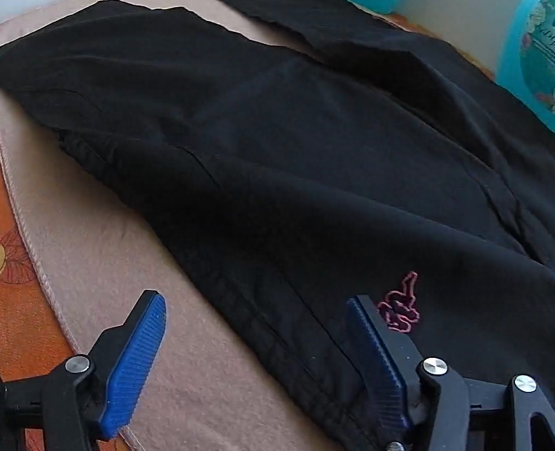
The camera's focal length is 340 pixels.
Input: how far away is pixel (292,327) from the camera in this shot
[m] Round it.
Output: The camera is 0.16m from pixel (292,327).
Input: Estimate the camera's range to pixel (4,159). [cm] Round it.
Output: 19cm, roughly.
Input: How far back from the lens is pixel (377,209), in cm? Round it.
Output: 17cm or so.
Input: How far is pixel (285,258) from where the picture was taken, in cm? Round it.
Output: 18cm.
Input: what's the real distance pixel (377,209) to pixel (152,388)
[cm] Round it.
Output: 14cm
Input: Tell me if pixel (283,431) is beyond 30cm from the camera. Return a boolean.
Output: False
